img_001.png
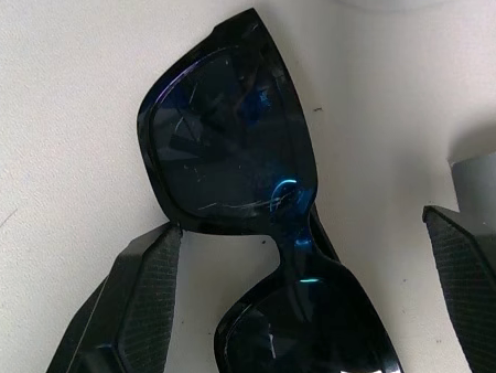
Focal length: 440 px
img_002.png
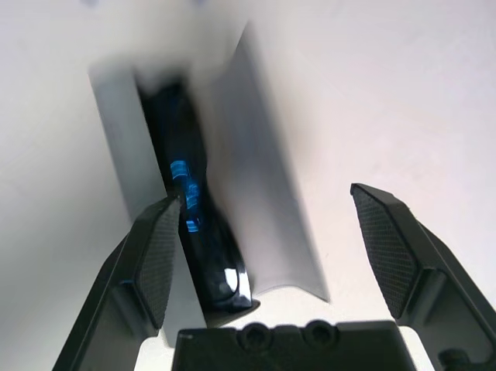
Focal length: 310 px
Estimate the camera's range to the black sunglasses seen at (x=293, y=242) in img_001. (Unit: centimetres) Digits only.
13.5
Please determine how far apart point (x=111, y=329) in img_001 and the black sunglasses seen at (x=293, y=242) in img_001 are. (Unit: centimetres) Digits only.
6.8
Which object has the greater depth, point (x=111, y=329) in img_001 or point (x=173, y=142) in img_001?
point (x=173, y=142) in img_001
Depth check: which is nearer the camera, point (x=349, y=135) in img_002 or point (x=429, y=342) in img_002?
point (x=429, y=342) in img_002
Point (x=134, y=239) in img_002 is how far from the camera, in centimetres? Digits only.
9.3
